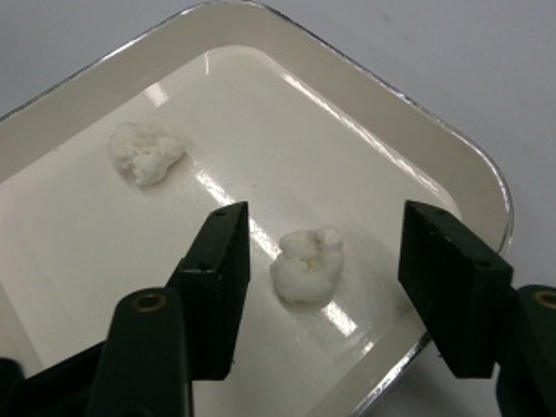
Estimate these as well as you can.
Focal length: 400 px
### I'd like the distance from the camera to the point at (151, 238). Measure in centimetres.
It's 13.3 cm away.

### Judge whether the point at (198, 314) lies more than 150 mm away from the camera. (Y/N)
N

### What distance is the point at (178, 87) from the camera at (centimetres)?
It's about 16.6 cm away.

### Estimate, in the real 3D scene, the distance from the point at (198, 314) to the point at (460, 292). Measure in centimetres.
Best guess: 4.6 cm.

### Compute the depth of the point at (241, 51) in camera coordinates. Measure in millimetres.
About 172 mm from the camera.

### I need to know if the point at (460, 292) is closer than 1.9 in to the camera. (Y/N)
N

